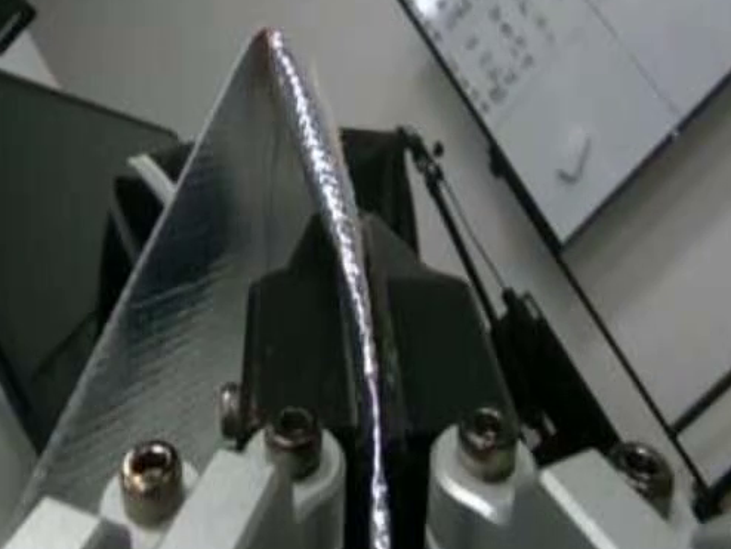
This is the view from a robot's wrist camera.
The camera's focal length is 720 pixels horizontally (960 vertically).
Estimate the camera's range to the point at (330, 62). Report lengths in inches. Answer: 110.1 inches
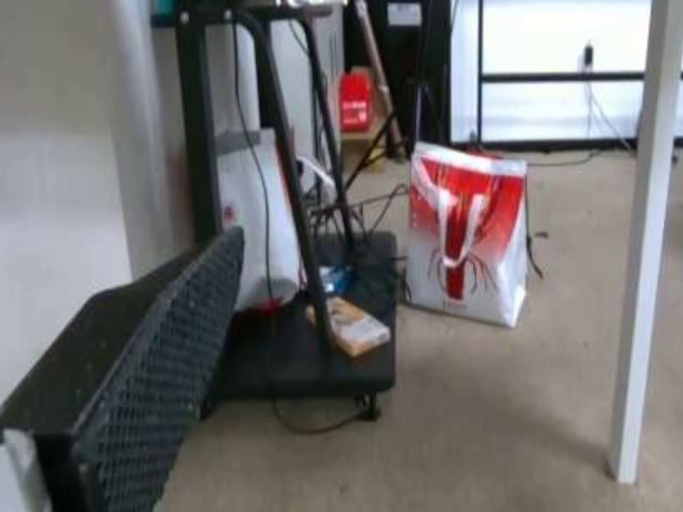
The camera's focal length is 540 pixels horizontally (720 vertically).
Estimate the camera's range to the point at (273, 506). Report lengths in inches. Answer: 36.2 inches
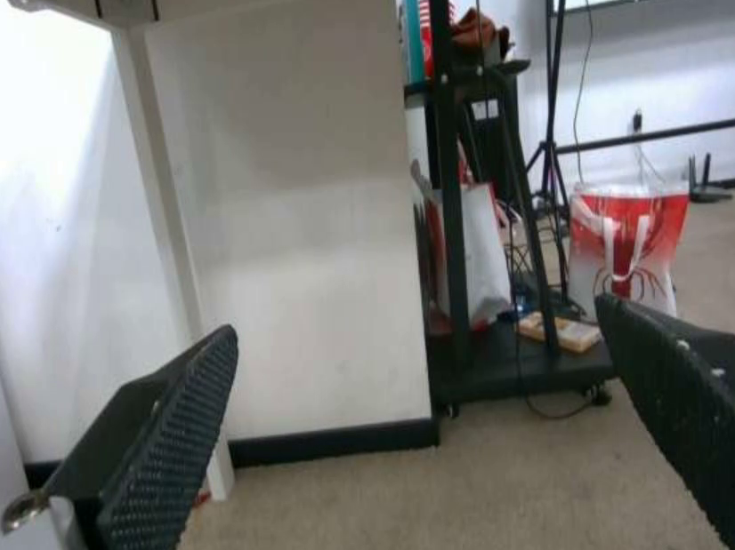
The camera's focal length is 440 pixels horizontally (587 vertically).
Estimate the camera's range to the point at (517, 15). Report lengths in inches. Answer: 104.2 inches
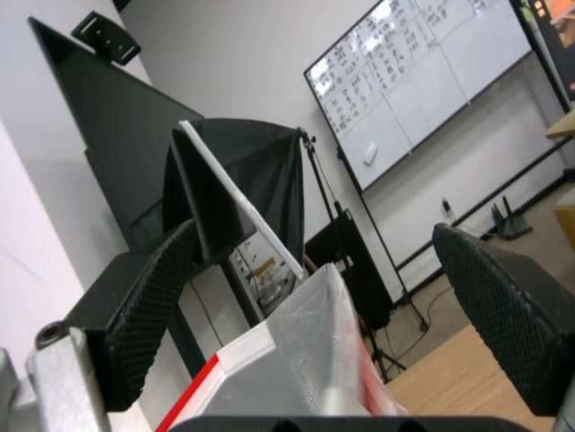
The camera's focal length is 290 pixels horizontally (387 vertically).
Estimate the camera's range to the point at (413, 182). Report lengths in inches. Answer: 104.7 inches
